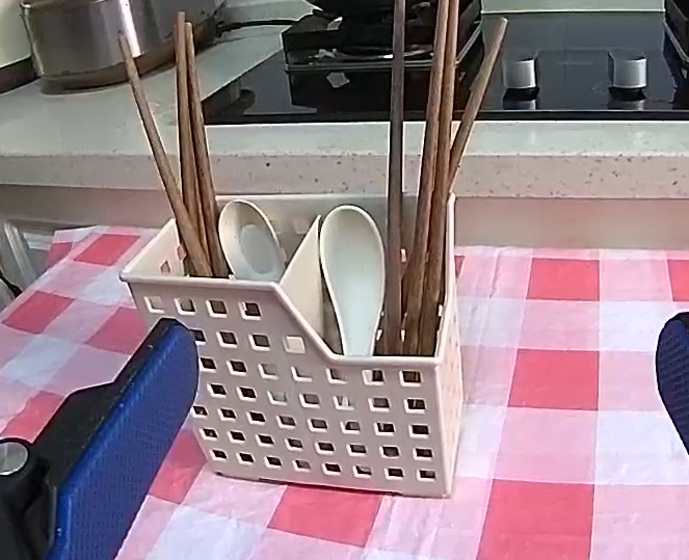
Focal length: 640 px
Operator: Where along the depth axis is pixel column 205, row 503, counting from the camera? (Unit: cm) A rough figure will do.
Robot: Its depth is about 36 cm.
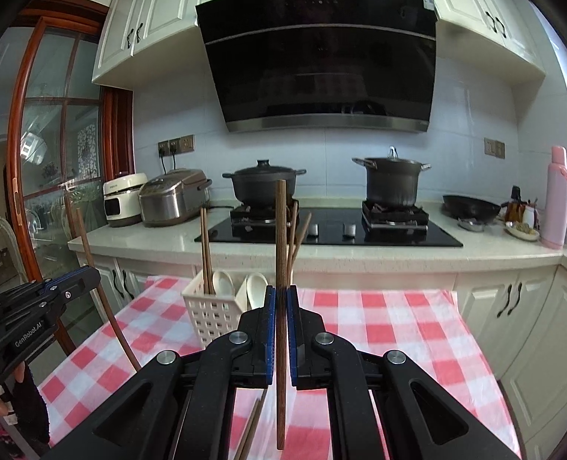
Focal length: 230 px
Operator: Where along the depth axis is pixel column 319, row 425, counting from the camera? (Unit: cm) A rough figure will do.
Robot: Its depth is about 22 cm.
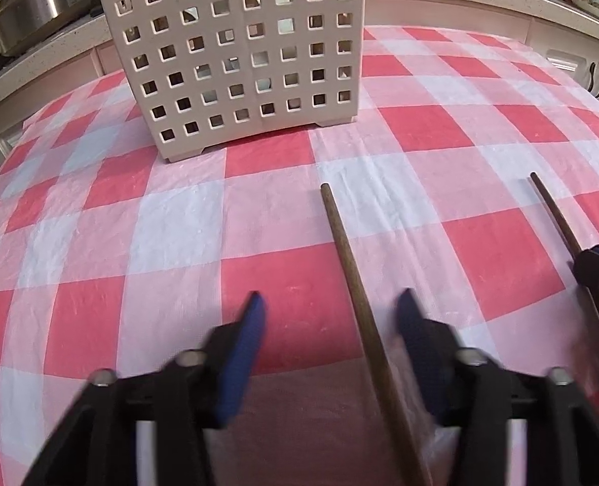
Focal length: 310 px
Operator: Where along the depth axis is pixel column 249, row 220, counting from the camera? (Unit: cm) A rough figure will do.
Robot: Its depth is about 16 cm.
